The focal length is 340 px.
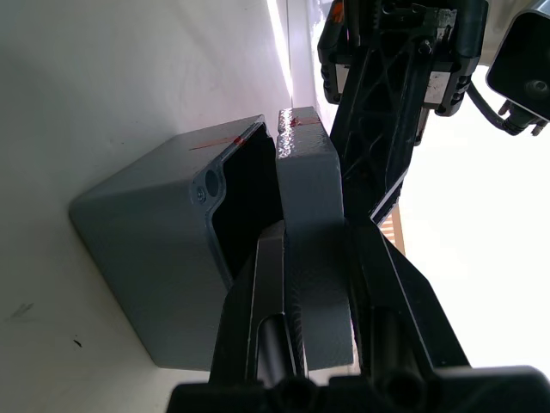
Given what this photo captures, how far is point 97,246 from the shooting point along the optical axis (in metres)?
0.106

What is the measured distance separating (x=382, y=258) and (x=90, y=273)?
9.0 centimetres

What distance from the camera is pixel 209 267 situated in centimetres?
10.2

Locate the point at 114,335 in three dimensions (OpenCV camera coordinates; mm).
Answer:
(-56, 43, 114)

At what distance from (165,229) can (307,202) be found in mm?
43

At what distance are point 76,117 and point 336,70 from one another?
0.096m

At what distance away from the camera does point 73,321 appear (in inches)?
3.93

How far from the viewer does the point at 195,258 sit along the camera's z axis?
0.332 feet

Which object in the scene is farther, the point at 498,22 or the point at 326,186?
the point at 498,22

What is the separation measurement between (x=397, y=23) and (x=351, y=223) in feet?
0.238

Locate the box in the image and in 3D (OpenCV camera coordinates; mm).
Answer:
(164, 259), at (-35, 16, 104)

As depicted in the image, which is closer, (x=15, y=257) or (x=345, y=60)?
(x=15, y=257)

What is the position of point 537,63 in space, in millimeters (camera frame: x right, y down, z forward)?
(101, -57, 128)

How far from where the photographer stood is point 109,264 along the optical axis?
0.109m

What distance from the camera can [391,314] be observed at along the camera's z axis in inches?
2.41

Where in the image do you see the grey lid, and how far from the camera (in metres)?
(314, 249), 0.090 metres

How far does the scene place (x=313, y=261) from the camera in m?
0.091

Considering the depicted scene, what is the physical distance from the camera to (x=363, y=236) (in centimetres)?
8.2
